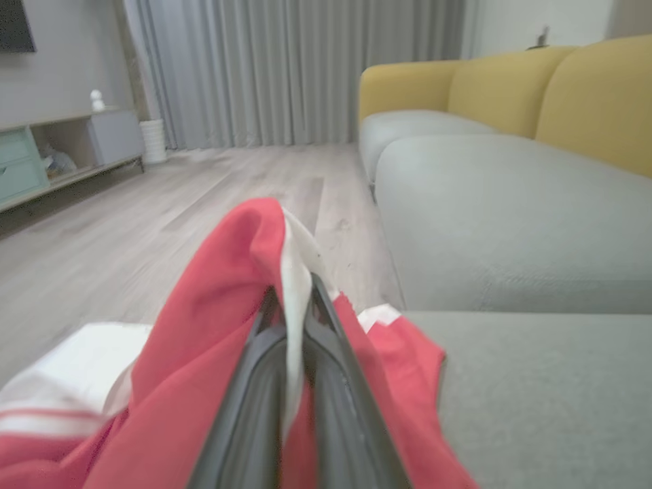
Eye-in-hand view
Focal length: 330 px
**Question:** Find the depth of the point at column 294, row 35. In m, please.
**Answer:** about 3.1 metres

**Question:** How far back from the lens is the point at column 352, row 47? In m, please.
**Answer:** about 3.2 metres

**Question:** Kindly provide the distance between the point at column 351, row 115 and the point at column 343, row 96. In m, please.
**Answer:** about 0.2 metres

**Question:** Find the real distance, not the image one, between the point at column 563, row 50 and the point at column 294, row 35. In m, please.
**Answer:** about 2.5 metres

**Question:** Which is nearest the camera out of the point at column 563, row 50 and the point at column 343, row 96?
**Answer:** the point at column 563, row 50

**Question:** Which of the point at column 90, row 272 and the point at column 351, row 115 is at the front, depth-wise?
**Answer:** the point at column 90, row 272

